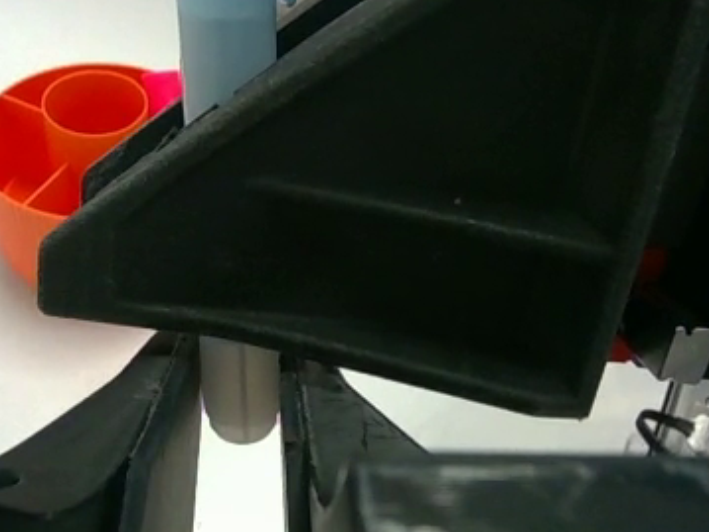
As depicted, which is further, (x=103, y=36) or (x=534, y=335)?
(x=103, y=36)

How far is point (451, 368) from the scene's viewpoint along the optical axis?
11.4 centimetres

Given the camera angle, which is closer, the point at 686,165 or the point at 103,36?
the point at 686,165

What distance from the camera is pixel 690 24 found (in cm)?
9.1

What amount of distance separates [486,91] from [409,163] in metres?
0.01

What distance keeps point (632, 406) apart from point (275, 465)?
0.24m

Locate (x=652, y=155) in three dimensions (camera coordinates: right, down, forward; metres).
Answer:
(0.036, -0.014, 0.098)

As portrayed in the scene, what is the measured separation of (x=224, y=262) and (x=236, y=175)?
1.3 centimetres

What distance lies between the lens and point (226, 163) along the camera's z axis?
106 mm

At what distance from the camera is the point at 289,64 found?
0.10 meters

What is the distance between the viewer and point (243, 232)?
0.11 metres

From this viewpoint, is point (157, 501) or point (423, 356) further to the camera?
point (423, 356)

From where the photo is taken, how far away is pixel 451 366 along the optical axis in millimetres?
114

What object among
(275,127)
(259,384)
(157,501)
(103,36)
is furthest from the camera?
(103,36)

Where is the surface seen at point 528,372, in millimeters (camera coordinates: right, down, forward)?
(25, 15, 115)

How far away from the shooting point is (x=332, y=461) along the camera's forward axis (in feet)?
0.26

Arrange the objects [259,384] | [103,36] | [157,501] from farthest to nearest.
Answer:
[103,36] → [259,384] → [157,501]

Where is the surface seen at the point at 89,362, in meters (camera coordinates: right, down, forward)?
(-0.161, 0.059, 0.457)

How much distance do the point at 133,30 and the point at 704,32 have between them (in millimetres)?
679

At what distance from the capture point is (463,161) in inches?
4.16

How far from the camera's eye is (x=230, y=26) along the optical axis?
107mm

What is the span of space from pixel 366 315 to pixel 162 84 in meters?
0.39
